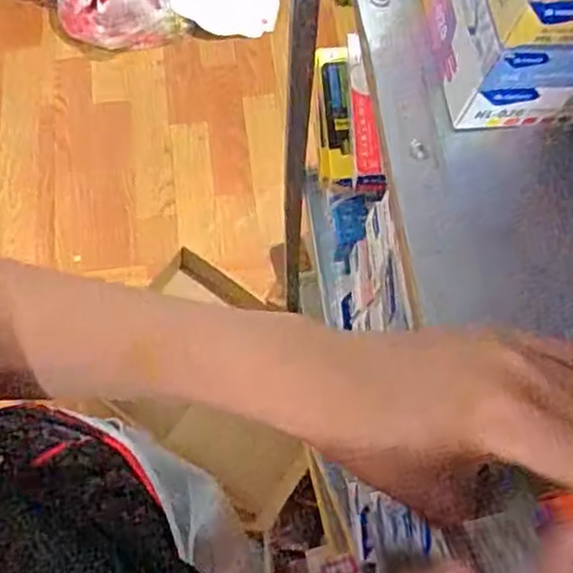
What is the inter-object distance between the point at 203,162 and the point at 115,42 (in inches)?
14.94

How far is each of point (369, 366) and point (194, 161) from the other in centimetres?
121.9

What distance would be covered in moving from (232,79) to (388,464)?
55.13 inches

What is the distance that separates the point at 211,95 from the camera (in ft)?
4.99

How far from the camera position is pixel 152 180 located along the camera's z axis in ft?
4.79

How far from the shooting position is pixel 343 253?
622mm

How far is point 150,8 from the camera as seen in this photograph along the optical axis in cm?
148.8

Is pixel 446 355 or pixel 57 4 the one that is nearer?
pixel 446 355

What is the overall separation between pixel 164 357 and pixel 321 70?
413 mm

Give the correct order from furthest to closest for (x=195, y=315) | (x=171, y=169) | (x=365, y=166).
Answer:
(x=171, y=169), (x=365, y=166), (x=195, y=315)

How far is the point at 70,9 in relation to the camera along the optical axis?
1501 millimetres

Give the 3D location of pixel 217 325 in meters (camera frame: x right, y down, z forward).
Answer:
(-0.028, 0.016, 0.281)

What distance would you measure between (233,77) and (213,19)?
147mm

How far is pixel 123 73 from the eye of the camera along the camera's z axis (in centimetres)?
151.3

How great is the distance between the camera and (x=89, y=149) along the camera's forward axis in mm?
1530

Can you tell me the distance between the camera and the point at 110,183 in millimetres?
1502

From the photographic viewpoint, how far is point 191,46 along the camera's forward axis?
1523 millimetres

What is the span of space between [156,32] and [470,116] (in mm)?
1344

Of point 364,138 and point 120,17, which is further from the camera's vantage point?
point 120,17

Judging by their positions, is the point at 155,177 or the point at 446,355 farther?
the point at 155,177

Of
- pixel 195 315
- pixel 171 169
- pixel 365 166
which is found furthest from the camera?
pixel 171 169

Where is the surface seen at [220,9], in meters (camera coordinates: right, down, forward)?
(-0.155, -0.643, 1.526)

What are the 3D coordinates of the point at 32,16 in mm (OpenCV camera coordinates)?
(-593, -628, 1547)
